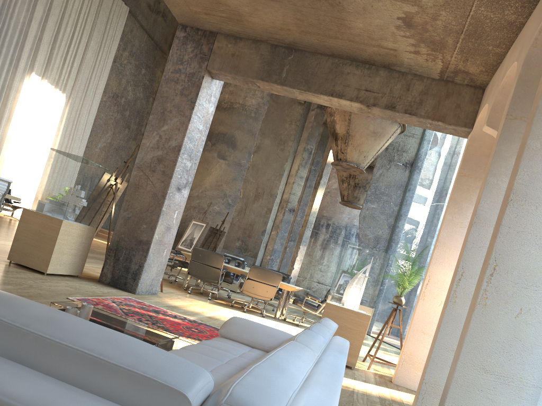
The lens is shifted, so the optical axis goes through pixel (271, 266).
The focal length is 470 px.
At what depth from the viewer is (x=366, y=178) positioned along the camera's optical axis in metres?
14.7

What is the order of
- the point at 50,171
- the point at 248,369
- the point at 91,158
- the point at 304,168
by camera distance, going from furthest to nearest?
the point at 50,171 → the point at 91,158 → the point at 304,168 → the point at 248,369

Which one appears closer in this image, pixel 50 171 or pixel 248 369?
pixel 248 369

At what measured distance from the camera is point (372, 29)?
5.26 meters

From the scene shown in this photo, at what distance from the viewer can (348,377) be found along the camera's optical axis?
529cm

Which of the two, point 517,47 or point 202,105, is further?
point 202,105

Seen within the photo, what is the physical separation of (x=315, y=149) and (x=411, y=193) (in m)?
11.8

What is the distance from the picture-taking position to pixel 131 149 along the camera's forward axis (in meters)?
21.0

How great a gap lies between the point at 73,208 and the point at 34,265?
21768mm

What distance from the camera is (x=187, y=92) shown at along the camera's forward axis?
6545mm

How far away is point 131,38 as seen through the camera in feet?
60.9

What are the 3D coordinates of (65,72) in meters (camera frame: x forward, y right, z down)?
(15.54, -6.87, -6.46)

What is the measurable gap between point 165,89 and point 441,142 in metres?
43.4

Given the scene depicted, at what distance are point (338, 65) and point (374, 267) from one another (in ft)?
178

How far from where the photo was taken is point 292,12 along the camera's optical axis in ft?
17.8

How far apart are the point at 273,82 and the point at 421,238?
40.9 m

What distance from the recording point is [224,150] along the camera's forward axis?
20555 millimetres

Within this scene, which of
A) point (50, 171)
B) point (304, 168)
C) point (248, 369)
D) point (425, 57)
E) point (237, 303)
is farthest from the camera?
point (50, 171)

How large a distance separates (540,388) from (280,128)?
1166 cm

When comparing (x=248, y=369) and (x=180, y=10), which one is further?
(x=180, y=10)

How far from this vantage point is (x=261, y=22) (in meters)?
5.87

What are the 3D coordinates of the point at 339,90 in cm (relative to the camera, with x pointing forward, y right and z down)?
(614, 90, -231)

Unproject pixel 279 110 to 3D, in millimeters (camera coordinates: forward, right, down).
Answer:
(13493, 238, -4504)
